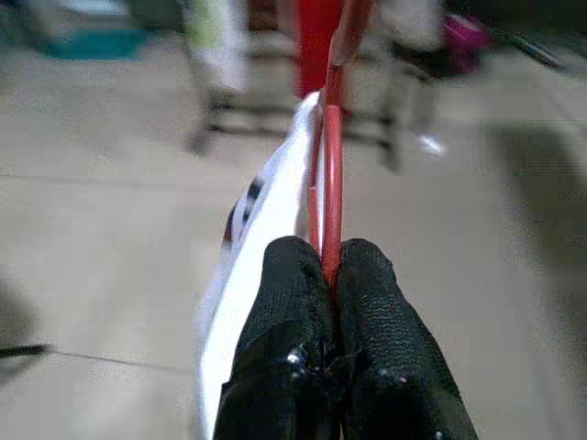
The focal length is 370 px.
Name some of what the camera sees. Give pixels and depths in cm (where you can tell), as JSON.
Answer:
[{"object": "red hanger", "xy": [330, 174]}, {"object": "shirt", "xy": [267, 210], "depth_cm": 13.9}]

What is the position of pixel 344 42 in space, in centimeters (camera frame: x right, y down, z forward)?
(1.3, -4.4, 9.5)

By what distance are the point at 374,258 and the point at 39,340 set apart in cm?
103.3

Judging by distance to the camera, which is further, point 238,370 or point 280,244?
point 280,244

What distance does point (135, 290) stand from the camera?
3.006 ft

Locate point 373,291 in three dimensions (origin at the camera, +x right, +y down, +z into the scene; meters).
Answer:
(0.015, 0.014, 0.069)

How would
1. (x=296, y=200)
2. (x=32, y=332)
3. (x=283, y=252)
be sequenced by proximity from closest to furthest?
(x=283, y=252)
(x=296, y=200)
(x=32, y=332)

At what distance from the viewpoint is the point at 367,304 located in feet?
0.215

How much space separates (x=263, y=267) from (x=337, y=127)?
45mm

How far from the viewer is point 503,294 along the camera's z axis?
0.877 meters

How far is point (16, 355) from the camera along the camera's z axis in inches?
32.85

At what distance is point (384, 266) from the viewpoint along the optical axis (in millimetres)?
79

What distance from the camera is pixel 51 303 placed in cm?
90.9

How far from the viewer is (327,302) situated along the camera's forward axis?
7.1 centimetres

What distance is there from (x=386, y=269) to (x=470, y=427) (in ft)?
0.107

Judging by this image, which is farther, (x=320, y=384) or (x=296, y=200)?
(x=296, y=200)

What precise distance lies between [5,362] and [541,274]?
128.4 cm

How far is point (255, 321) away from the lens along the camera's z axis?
65 mm
